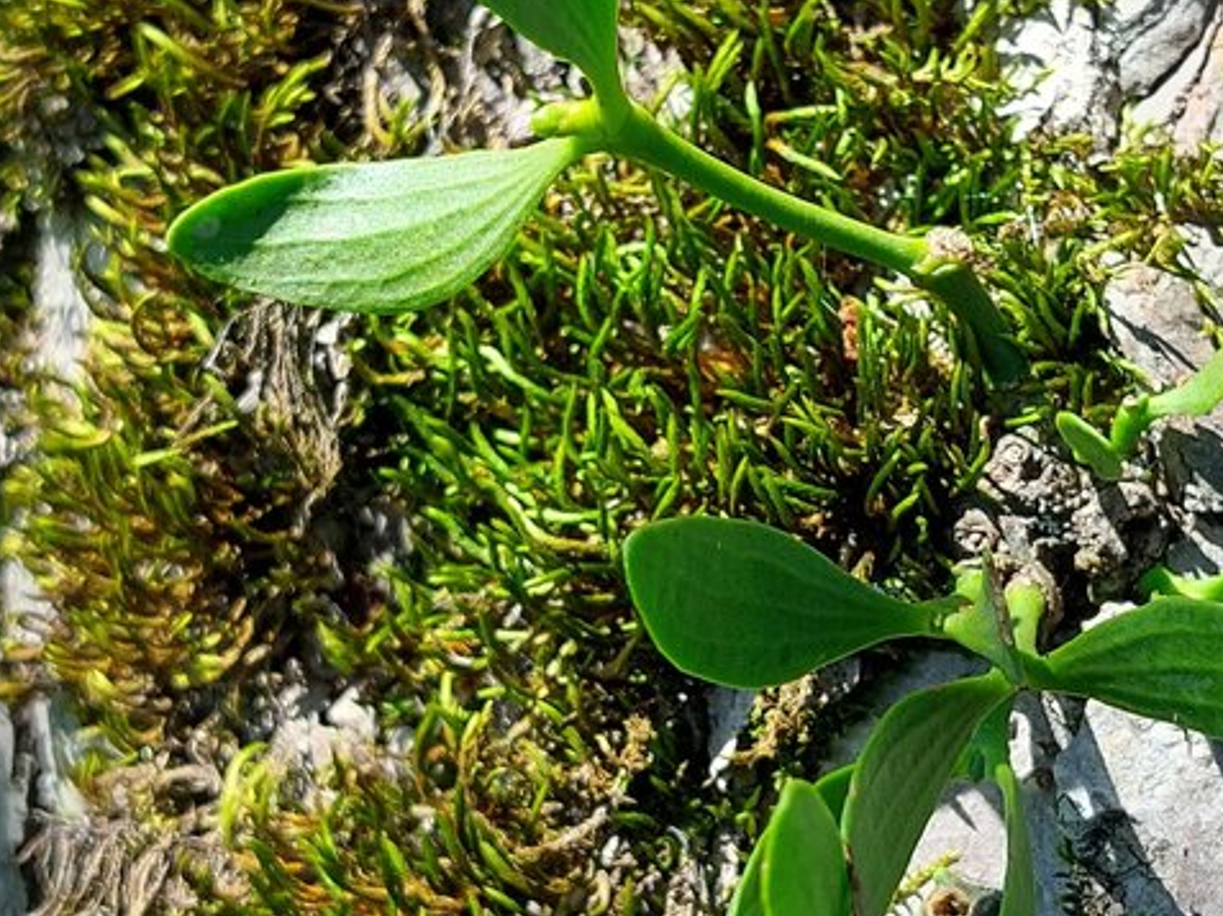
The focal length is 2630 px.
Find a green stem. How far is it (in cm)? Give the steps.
Position in the image: (808, 227)
Opposite edges: (562, 109), (1024, 355)
Apparent span = √((1024 − 562)² + (355 − 109)²) = 523 px
Physical span ≈ 3.0 cm
Distance from the camera = focal length × physical span / apparent span = 2630 × 3.0 / 523 = 15.1 cm
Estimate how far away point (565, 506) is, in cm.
16.6
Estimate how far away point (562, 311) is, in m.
0.168
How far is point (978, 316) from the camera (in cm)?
15.9
